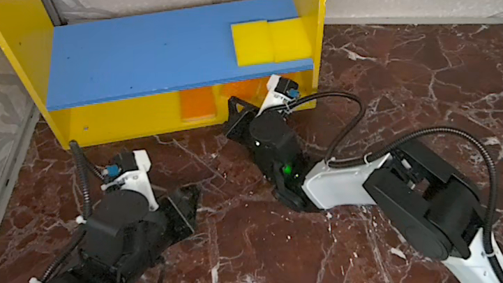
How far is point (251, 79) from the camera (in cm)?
96.7
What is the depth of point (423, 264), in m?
0.876
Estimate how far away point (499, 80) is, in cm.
113.7
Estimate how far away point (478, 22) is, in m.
1.257
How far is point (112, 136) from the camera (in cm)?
105.4
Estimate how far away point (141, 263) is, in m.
0.639
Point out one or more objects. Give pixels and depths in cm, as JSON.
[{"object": "yellow sponge", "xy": [254, 45], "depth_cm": 96.7}, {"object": "yellow sponge near shelf", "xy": [291, 41], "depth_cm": 97.4}]
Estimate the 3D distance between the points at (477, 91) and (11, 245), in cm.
95.9
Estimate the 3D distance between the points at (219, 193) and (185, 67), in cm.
24.5
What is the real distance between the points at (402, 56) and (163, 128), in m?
0.555
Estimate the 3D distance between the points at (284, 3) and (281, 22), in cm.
11.4
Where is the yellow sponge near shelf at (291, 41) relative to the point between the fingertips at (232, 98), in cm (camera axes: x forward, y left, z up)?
-1.9, -11.4, 10.8
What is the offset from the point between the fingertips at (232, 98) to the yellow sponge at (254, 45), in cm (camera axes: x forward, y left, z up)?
-2.7, -4.4, 10.0
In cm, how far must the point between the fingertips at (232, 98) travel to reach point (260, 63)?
9.1
